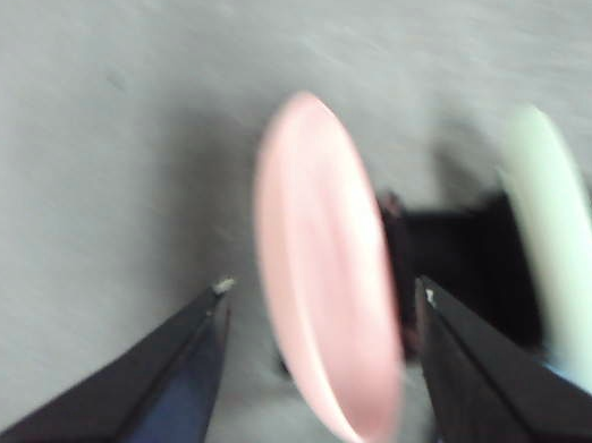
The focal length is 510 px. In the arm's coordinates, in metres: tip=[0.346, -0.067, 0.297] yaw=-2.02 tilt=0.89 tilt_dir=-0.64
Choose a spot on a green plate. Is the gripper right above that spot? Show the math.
Green plate: pixel (559, 240)
Going straight down, the gripper lands at: (234, 404)
Offset right in the picture ≈ 0.146 m
Offset up in the picture ≈ 0.065 m
Picture right, in the arm's axes = (cos(yaw), sin(yaw)) = (cos(-2.02), sin(-2.02)) = (-0.434, -0.901)
Picture up, in the arm's axes = (-sin(yaw), cos(yaw)) = (0.901, -0.434)
Move = offset right · picture right + offset up · picture up = 0.146 · (-0.434, -0.901) + 0.065 · (0.901, -0.434) = (-0.005, -0.160) m
Goal = tip + move = (0.346, -0.067) + (-0.005, -0.160) = (0.341, -0.227) m
Length of the move = √((-0.005)² + (-0.160)²) = 0.160 m
Lined up (within 0.02 m)? 0.160 ≥ 0.02, so no
